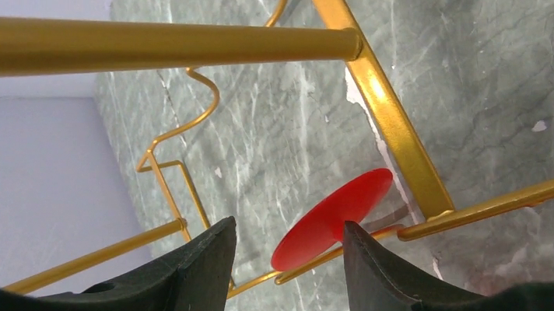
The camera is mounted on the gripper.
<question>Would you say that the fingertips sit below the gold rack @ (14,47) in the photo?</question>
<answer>yes</answer>
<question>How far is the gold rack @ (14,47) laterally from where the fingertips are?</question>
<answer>left 1.8 inches</answer>
